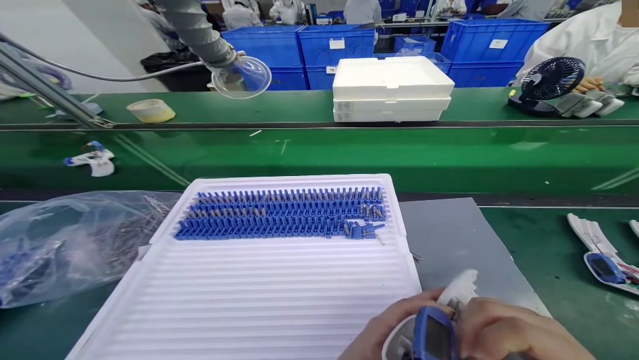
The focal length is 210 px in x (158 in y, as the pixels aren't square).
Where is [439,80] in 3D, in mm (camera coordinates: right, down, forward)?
(335, -369, 505)

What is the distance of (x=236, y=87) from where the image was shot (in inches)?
66.37

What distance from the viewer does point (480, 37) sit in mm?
1184

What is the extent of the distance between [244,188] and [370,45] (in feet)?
5.628

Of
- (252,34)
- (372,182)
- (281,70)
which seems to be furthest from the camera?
(281,70)

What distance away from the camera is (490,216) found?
0.356 m

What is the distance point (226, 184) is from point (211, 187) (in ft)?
0.091

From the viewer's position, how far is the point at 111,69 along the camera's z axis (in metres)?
1.626

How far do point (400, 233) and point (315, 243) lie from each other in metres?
0.132

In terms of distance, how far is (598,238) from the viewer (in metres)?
0.293

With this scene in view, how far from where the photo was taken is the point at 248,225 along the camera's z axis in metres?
0.372

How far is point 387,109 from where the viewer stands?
0.562 m

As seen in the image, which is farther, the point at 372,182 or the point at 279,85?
the point at 279,85

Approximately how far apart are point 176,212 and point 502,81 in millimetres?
2429

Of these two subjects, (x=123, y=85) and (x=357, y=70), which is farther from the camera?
(x=123, y=85)

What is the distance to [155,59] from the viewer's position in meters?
1.786

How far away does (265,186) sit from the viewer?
0.407 m

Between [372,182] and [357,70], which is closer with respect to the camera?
[372,182]

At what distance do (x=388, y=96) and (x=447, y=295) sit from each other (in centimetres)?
56.8

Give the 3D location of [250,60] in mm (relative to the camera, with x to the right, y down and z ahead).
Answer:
(-201, -471, 595)

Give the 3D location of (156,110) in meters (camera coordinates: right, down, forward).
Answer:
(-0.549, -0.317, 0.751)

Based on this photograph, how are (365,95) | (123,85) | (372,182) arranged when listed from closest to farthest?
(372,182) → (365,95) → (123,85)

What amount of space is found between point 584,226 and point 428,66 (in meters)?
0.688
